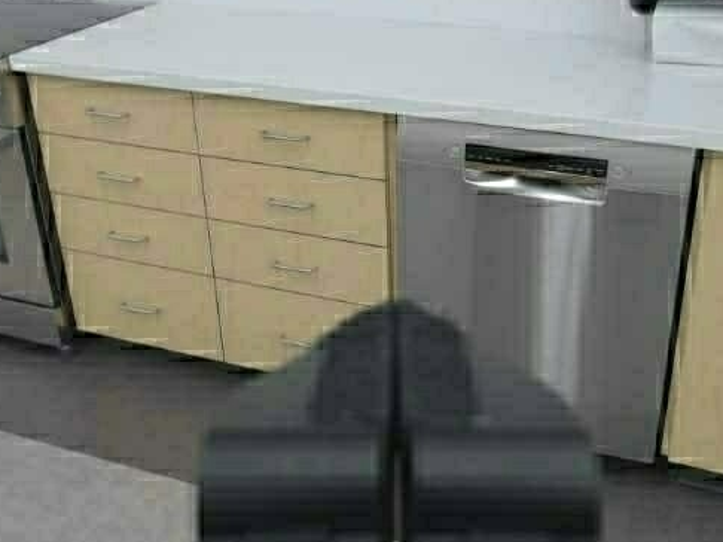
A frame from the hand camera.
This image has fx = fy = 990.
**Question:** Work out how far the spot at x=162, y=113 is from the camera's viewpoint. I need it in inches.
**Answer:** 78.9 inches

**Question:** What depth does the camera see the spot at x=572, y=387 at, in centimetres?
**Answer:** 185.6 centimetres

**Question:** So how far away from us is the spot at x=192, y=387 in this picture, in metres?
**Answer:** 2.303 metres

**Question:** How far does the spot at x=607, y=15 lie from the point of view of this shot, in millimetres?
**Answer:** 2054 millimetres

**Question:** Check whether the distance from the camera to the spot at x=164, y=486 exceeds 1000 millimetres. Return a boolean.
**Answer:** true

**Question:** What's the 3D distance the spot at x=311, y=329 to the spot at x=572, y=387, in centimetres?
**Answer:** 55.7 centimetres

